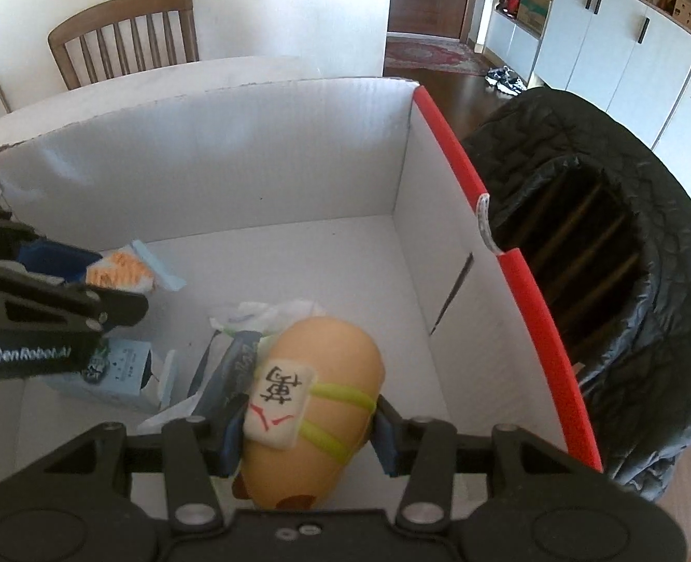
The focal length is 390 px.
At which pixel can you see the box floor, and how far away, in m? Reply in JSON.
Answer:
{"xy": [320, 249], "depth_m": 0.259}

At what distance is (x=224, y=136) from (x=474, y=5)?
9.895ft

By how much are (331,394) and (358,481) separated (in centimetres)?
9.5

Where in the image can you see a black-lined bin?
(631, 270)

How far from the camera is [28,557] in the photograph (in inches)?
1.17

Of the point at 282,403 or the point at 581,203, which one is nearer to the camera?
the point at 282,403

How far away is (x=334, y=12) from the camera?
0.95 meters

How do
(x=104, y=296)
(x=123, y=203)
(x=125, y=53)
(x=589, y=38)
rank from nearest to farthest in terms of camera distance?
(x=104, y=296) < (x=123, y=203) < (x=125, y=53) < (x=589, y=38)

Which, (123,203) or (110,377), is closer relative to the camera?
(110,377)

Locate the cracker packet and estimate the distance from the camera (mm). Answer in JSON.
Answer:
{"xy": [128, 270], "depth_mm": 181}

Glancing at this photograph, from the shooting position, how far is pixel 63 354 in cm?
10.0

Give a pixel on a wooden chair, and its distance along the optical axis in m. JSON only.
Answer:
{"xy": [121, 10], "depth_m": 0.738}

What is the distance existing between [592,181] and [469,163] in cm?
35.4

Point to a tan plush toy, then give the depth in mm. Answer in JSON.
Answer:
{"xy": [325, 368], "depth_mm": 114}

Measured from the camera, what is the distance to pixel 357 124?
8.41 inches

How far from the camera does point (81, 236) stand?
22.9cm

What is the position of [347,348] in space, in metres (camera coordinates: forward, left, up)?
(0.120, -0.001, -0.021)

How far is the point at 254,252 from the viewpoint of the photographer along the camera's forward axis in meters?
0.25

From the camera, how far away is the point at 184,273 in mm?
241

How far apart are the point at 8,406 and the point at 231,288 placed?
171 mm

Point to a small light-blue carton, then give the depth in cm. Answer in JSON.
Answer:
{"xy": [128, 373], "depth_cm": 16.7}

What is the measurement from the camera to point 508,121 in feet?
1.57

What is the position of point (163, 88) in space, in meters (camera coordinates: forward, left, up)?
(0.400, 0.219, 0.246)
